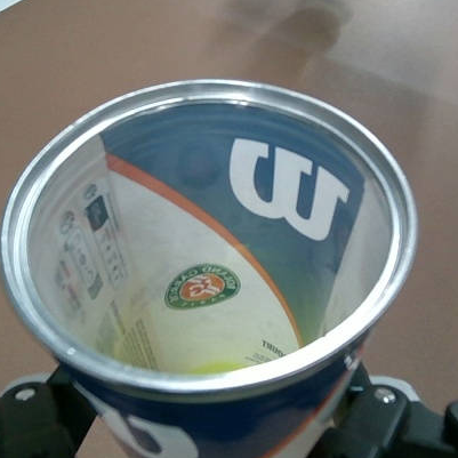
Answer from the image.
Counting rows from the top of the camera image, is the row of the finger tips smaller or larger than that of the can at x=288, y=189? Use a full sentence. The row number is larger for the finger tips.
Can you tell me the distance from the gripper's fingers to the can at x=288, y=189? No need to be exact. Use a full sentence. The separation between the fingertips and the can at x=288, y=189 measures 0.07m.
